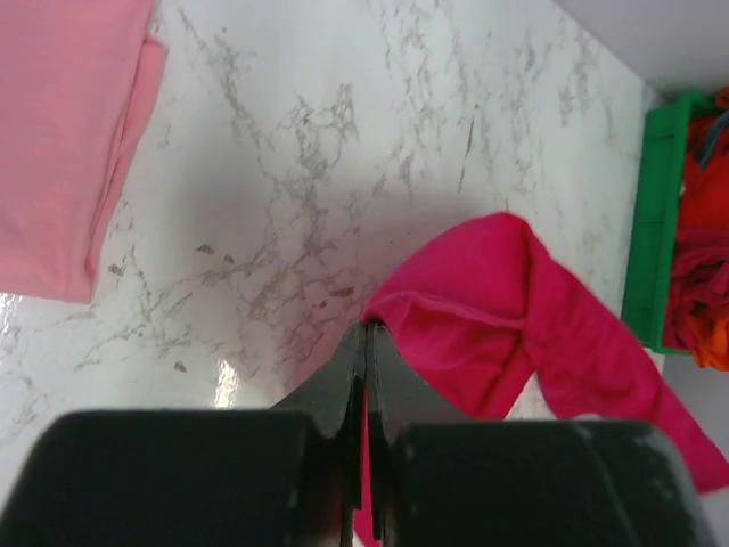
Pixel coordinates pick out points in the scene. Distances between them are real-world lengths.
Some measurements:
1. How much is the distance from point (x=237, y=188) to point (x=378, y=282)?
Around 15.5 cm.
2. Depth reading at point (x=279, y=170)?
Around 36.9 cm.
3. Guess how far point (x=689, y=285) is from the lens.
Around 60.4 cm.
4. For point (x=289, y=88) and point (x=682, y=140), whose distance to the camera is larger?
Point (x=682, y=140).
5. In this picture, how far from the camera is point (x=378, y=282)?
Around 42.7 cm.
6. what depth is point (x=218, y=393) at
Around 35.3 cm.
